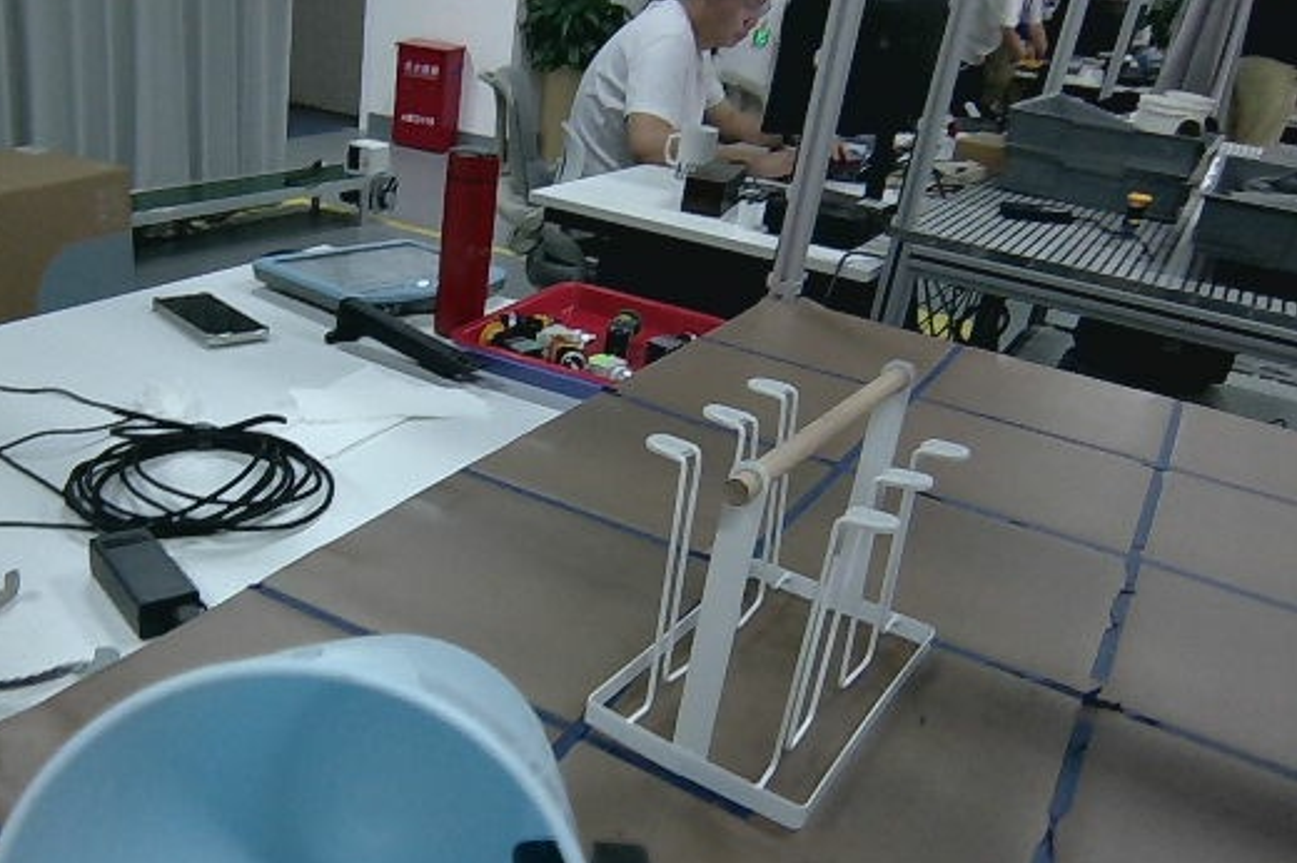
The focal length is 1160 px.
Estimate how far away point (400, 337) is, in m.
1.342
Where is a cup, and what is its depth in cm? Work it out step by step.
Position in the image: (692, 145)
Endpoints: (666, 162), (717, 130)
Span in pixels = √((717 − 666)² + (162 − 130)²) = 60 px
True span ≈ 12.6 cm
Distance = focal length × true span ÷ span in pixels = 1160 × 12.6 ÷ 60 = 243.6 cm
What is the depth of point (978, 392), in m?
1.226
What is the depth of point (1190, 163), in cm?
211.7
